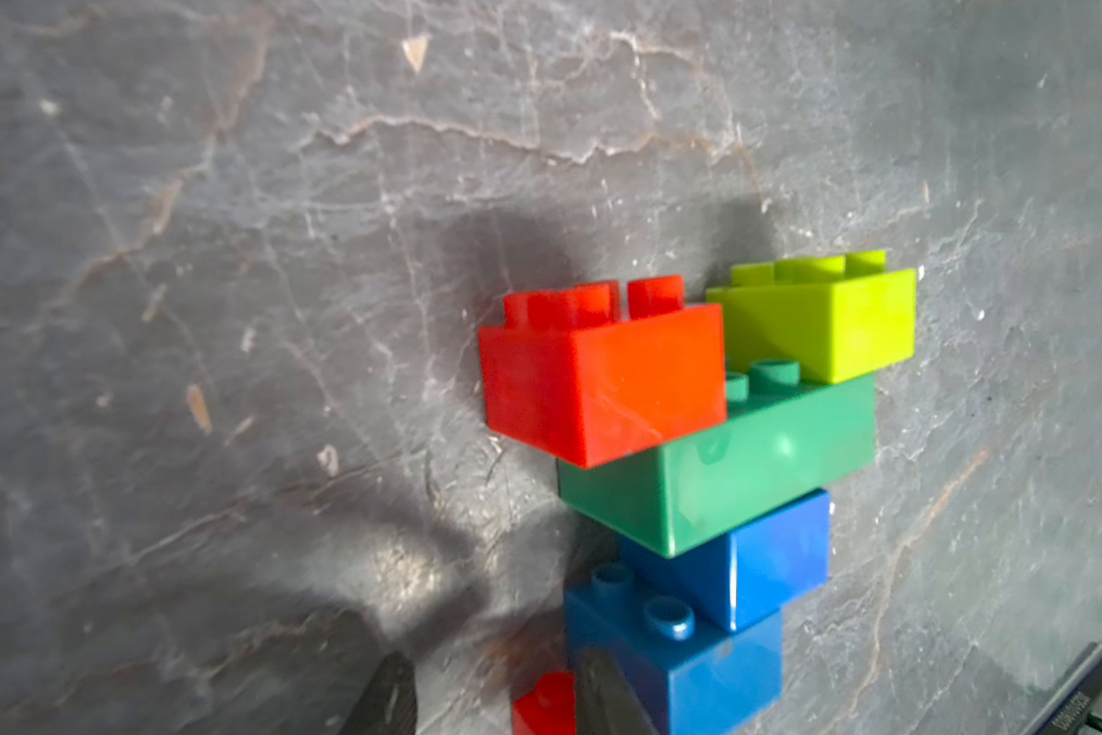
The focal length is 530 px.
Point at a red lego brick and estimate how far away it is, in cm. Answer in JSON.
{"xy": [603, 382], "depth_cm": 7.9}
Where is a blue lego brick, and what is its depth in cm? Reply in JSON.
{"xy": [707, 676], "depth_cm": 9.6}
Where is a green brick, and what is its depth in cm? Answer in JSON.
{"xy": [796, 436], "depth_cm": 10.2}
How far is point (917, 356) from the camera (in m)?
0.19
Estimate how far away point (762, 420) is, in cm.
9.7
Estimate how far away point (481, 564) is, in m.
0.11
